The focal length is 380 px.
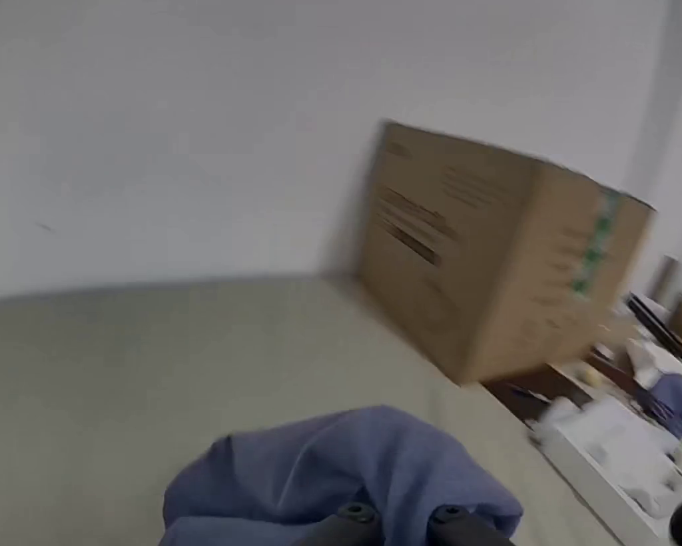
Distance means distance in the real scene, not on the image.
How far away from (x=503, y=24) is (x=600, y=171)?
2.968 ft

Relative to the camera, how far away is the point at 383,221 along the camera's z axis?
42.69 inches

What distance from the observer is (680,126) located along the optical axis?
4.861ft

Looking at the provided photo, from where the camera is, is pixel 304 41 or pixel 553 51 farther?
pixel 553 51

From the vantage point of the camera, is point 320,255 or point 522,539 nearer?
point 522,539

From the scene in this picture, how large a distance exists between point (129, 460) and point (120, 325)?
1.289 feet

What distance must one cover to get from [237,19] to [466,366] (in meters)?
1.004

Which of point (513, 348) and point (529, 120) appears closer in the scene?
point (513, 348)

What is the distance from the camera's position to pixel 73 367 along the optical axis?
2.033 ft

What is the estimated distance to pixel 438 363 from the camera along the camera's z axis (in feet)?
2.704

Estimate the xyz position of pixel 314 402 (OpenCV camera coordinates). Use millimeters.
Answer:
(-51, 229, 652)

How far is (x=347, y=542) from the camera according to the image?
0.067 m

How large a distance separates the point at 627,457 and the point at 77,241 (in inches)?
53.53

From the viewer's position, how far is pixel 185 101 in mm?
867

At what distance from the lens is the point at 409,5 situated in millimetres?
942

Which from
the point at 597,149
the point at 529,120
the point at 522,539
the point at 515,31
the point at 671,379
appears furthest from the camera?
the point at 597,149

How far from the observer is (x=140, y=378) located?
0.631 meters

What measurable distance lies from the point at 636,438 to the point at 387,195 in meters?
0.877

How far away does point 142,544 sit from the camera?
0.347 m

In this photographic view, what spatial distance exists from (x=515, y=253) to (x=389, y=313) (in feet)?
1.481

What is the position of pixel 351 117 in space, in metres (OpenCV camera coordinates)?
(0.020, -0.450, 1.050)

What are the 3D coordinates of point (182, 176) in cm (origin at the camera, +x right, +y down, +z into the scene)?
(-42.2, -26.1, 94.4)

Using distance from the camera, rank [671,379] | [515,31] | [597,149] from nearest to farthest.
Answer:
[671,379] → [515,31] → [597,149]
